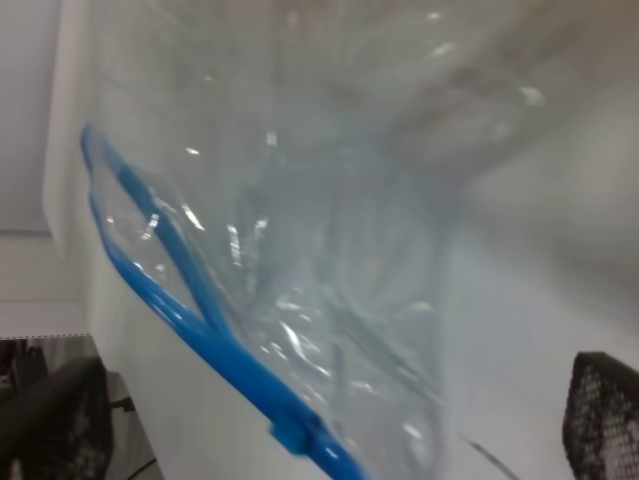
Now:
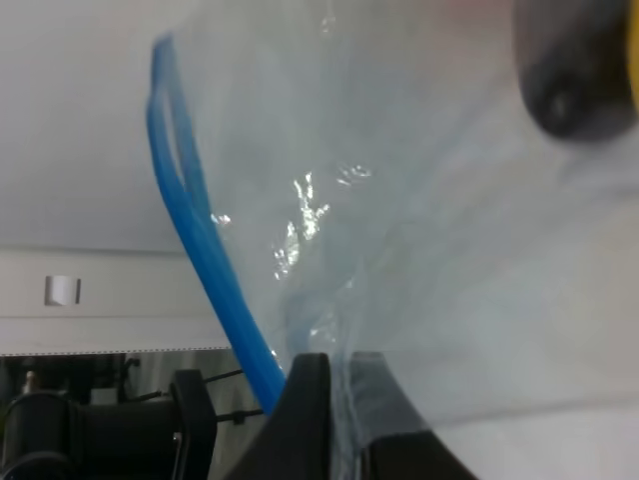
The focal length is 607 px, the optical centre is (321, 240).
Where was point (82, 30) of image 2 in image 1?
out of view
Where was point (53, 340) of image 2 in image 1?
out of view
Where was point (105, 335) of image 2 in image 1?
out of view
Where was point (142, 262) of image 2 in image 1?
[14, 240]
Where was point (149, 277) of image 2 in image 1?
[23, 256]
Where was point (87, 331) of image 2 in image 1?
out of view
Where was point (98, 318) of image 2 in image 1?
out of view
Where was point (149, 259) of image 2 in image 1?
[22, 237]
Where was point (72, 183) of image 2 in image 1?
out of view
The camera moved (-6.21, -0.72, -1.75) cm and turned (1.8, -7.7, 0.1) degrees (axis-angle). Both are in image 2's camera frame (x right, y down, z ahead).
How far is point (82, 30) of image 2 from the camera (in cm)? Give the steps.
Match in image 1: out of view, so can't triangulate
Depth ≈ 68.3 cm
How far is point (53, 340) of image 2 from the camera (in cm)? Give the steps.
Match in image 1: out of view, so can't triangulate
Depth ≈ 153.2 cm
